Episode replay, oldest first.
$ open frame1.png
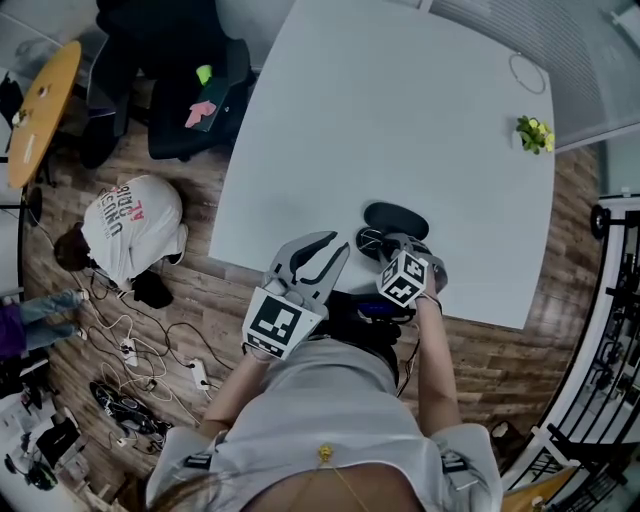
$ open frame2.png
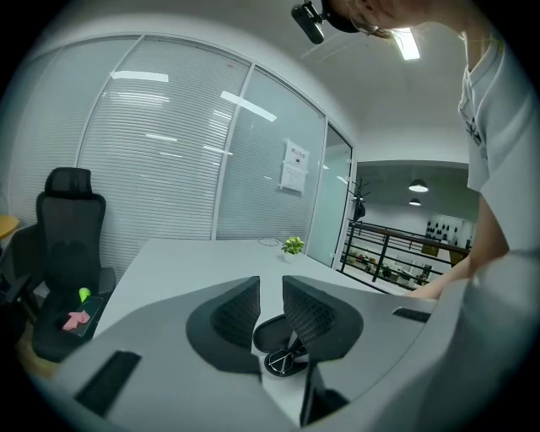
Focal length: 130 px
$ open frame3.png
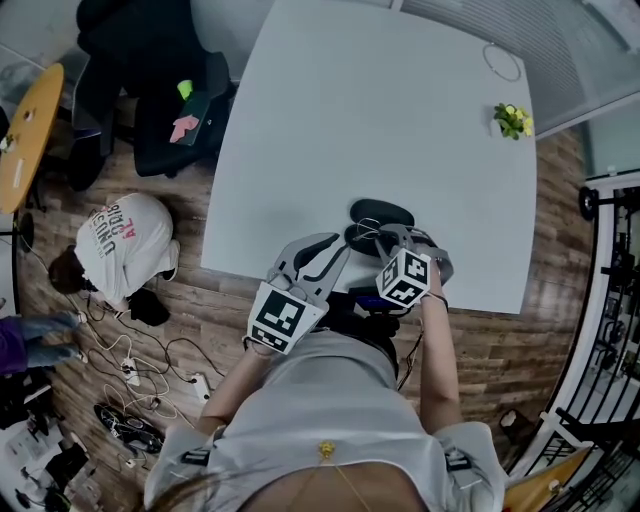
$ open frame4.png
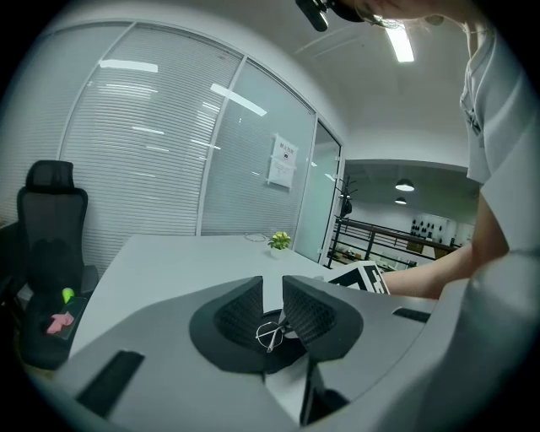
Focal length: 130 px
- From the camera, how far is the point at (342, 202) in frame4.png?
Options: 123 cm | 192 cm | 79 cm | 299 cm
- 192 cm
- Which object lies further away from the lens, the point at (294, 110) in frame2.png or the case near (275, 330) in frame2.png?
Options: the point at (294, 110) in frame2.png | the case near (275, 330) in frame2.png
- the point at (294, 110) in frame2.png
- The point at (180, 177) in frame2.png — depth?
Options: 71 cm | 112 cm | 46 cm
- 71 cm
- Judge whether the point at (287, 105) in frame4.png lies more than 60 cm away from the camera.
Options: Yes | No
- Yes
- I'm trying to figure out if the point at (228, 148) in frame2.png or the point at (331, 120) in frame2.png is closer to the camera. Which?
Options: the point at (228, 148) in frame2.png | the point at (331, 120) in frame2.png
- the point at (228, 148) in frame2.png
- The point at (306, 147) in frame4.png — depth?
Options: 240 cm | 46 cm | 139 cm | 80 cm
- 139 cm
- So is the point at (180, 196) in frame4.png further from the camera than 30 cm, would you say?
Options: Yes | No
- Yes
